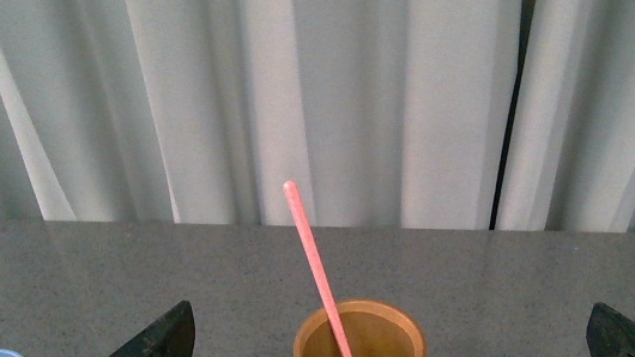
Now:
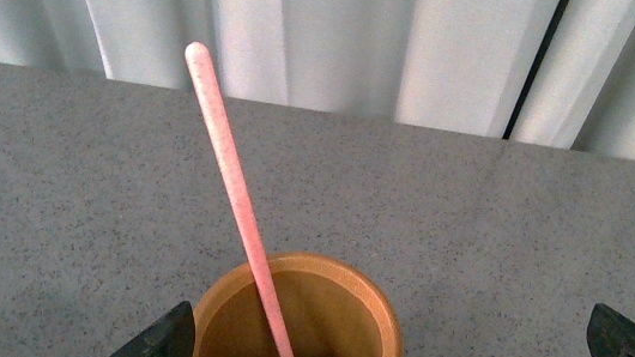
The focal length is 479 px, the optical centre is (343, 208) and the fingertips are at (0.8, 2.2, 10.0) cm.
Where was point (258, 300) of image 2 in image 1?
[330, 333]
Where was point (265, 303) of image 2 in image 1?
[336, 333]
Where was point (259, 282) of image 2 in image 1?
[331, 317]
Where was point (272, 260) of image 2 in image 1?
[338, 304]
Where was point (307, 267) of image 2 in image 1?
[359, 308]
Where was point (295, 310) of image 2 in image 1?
[354, 342]
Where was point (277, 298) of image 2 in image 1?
[343, 330]
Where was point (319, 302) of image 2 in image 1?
[368, 334]
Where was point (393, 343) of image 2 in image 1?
[420, 343]
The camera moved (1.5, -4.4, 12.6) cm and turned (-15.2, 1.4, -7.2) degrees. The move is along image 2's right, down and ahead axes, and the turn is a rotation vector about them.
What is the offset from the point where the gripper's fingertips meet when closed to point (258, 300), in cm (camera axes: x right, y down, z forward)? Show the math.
In image 1: (330, 333)
Lens distortion: small
Without the rotation = (330, 333) rotated by (15.2, -1.4, 7.2) degrees = (312, 200)
Parallax in y = 200 - 300 = -100 px
Pixels from centre = 200 - 208 = -8 px
Depth = (focal length * move down - pixels from centre * move ahead) / parallax = (479 * (-4.4) - (-8) * 12.6) / (-100) = (-2107.6 - (-100.8)) / (-100) = -2006.8 / (-100) = 20.1 cm
Right of the camera = (x - centre x) * depth / focal length = (258 - 343) * 20.1 / 479 = -3.6 cm
Down from the camera = (y - centre y) * depth / focal length = (300 - 208) * 20.1 / 479 = 3.9 cm
From the fingertips = (right, down, depth) - fingertips = (-3.6, 3.9, 20.1) - (0.8, 2.2, 10.0) = (-4.4, 1.7, 10.1) cm
Between the fingers? no
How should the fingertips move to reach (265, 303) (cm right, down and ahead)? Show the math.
In image 1: (336, 333)
Lens distortion: small
Without the rotation = (336, 333) rotated by (15.2, -1.4, 7.2) degrees = (317, 201)
Parallax in y = 201 - 303 = -102 px
Pixels from centre = 201 - 208 = -7 px
Depth = (focal length * move down - pixels from centre * move ahead) / parallax = (479 * (-4.4) - (-7) * 12.6) / (-102) = (-2107.6 - (-88.2)) / (-102) = -2019.4 / (-102) = 19.8 cm
Right of the camera = (x - centre x) * depth / focal length = (265 - 343) * 19.8 / 479 = -3.2 cm
Down from the camera = (y - centre y) * depth / focal length = (303 - 208) * 19.8 / 479 = 3.9 cm
From the fingertips = (right, down, depth) - fingertips = (-3.2, 3.9, 19.8) - (0.8, 2.2, 10.0) = (-4.0, 1.7, 9.8) cm
Between the fingers? no
